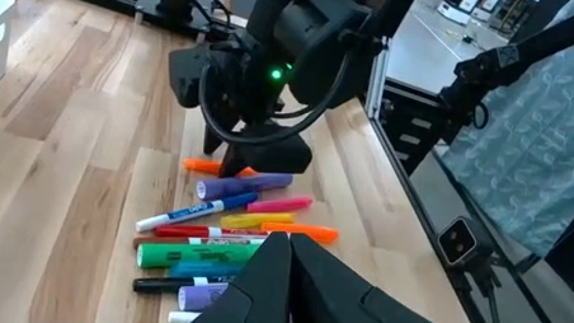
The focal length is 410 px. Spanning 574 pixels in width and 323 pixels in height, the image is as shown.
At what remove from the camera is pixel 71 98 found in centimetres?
45.6

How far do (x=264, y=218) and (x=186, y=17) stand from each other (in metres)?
0.454

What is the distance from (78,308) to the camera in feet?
0.900

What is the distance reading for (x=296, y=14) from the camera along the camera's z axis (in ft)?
1.036

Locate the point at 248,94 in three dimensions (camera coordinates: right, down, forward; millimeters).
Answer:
(-36, -60, 378)

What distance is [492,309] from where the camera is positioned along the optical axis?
43.3 cm

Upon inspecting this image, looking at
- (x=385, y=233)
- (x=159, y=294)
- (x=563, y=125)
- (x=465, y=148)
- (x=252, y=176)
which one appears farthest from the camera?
(x=465, y=148)

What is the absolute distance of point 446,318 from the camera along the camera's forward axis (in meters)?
0.422

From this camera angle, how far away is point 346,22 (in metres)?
0.290

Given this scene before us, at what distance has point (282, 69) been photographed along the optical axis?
1.222ft

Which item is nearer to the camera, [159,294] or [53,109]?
[159,294]

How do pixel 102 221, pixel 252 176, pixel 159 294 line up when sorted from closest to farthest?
pixel 159 294 → pixel 102 221 → pixel 252 176

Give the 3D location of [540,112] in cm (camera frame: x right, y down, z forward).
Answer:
(141.1, -26.9, 241.2)

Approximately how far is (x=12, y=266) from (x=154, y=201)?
0.133 meters

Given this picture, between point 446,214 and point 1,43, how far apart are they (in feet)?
7.899

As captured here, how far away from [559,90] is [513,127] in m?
0.301

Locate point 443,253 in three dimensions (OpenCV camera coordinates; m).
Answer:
(0.183, 0.109, 0.491)

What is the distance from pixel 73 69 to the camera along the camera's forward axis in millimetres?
502

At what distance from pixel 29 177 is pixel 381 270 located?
0.355m

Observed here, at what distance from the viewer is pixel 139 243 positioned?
1.090ft

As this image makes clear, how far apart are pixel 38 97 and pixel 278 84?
270 millimetres

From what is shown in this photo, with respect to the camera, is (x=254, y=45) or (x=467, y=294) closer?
(x=254, y=45)

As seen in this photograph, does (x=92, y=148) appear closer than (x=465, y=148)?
Yes
